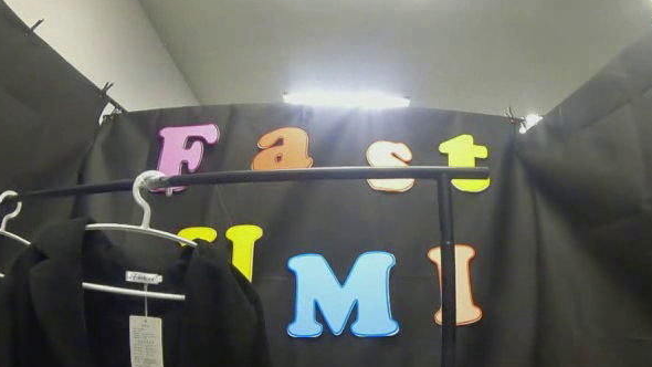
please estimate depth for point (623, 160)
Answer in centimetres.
62.1 centimetres
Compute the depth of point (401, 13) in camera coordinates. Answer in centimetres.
224.2 centimetres
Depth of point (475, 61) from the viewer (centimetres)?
256.9 centimetres
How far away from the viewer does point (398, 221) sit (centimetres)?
112.0 centimetres
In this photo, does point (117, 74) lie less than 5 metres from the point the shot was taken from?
yes
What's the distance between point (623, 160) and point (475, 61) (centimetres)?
228.0 centimetres
